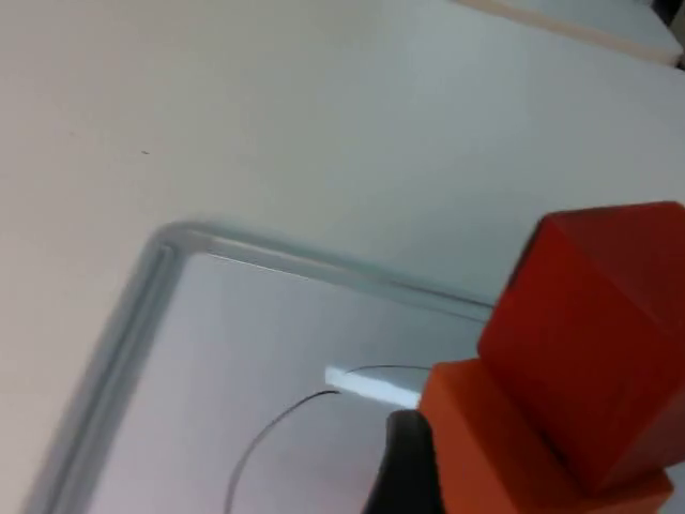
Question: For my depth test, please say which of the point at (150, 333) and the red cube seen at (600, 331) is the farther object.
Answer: The point at (150, 333)

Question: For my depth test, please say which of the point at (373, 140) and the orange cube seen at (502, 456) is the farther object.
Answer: The point at (373, 140)

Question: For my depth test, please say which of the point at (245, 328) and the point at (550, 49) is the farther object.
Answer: The point at (550, 49)

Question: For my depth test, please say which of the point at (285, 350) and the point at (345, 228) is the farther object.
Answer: The point at (345, 228)

